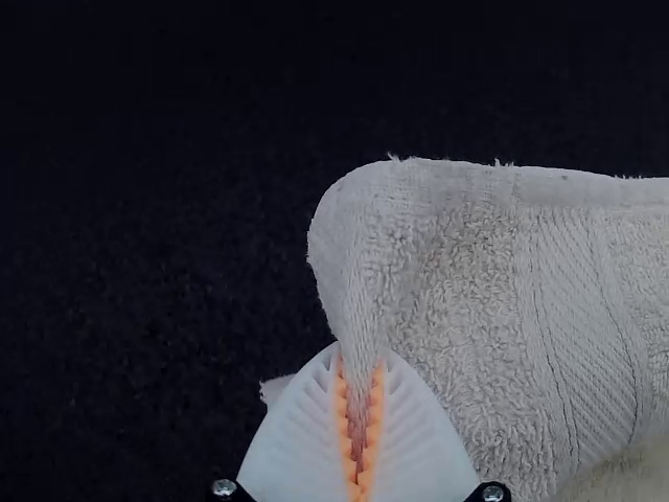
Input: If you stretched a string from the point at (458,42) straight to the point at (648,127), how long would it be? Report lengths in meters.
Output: 0.106 meters.
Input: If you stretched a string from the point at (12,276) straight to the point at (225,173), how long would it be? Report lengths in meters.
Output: 0.113 meters.
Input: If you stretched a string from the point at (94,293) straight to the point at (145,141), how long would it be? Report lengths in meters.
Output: 0.075 meters.
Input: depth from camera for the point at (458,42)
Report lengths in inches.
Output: 10.5 inches.
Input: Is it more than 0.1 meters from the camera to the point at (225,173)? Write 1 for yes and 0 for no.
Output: 1
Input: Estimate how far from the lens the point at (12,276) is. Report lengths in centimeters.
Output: 21.6 centimeters.
